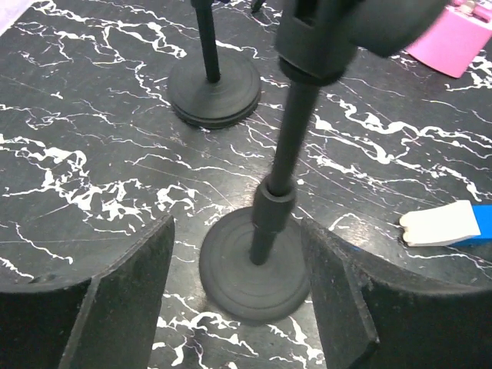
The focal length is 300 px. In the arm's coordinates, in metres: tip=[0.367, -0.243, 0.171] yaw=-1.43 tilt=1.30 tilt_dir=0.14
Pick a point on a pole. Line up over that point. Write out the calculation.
Pole: pixel (283, 173)
Spot straight below the gripper: (236, 271)
Gap right in the image: about 0.022 m
Gap up in the image: about 0.019 m
Image right, in the arm's axes = (cos(yaw), sin(yaw)) = (cos(-1.43), sin(-1.43)) = (0.140, -0.990)
Image up, in the arm's axes = (-sin(yaw), cos(yaw)) = (0.990, 0.140)
Move = gap right * image right + gap up * image up = 0.022 * (0.140, -0.990) + 0.019 * (0.990, 0.140) = (0.022, -0.019) m
Target = tip + move = (0.367, -0.243) + (0.022, -0.019) = (0.389, -0.262) m
Distance to move = sqrt(0.022^2 + (-0.019)^2) = 0.029 m
Lined up before moving (within 0.02 m)? 0.029 >= 0.02, so no
